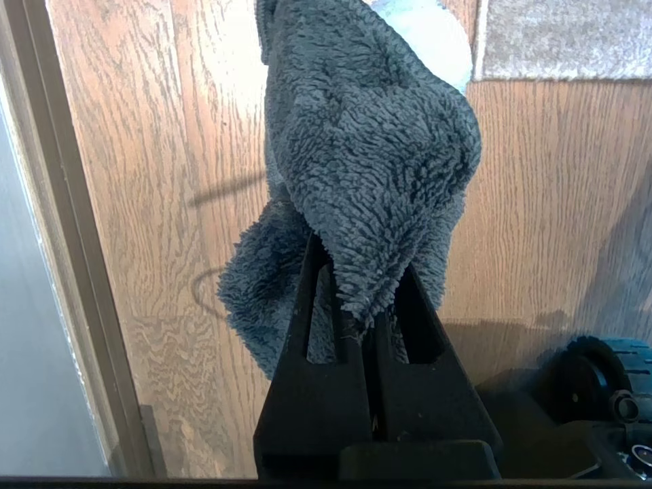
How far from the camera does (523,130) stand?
0.456 meters

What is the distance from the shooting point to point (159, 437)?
0.629 meters

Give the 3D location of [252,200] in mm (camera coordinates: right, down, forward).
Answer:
(-80, -48, 487)

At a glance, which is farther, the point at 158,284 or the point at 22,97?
the point at 158,284

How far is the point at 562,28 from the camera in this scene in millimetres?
409

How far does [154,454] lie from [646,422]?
2.007ft

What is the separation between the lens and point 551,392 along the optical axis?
554 millimetres

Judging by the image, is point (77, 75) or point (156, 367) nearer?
point (77, 75)

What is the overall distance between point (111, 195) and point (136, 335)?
0.188 meters

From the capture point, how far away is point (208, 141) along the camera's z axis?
0.460 meters

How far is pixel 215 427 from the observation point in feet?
2.039

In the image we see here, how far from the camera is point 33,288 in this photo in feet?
1.366

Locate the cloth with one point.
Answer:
[355,156]

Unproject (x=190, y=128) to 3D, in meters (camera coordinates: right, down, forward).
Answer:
(-0.139, -0.119, 0.454)

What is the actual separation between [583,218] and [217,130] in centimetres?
40.7

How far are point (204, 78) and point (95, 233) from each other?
0.216 meters

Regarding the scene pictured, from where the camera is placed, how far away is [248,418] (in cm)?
61.5
